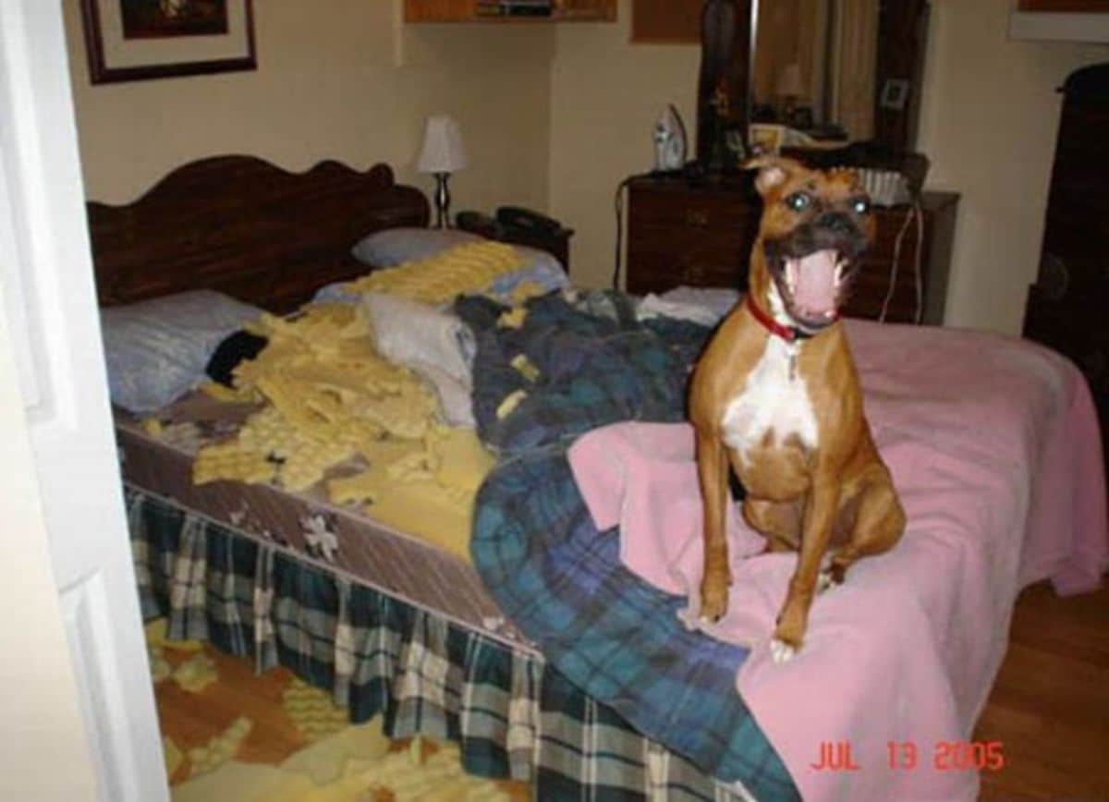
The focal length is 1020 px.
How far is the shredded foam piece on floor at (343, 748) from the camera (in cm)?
207.8
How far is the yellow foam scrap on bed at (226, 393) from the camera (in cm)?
246.1
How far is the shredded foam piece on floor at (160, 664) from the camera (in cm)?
237.3
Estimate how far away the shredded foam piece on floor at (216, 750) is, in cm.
210.4
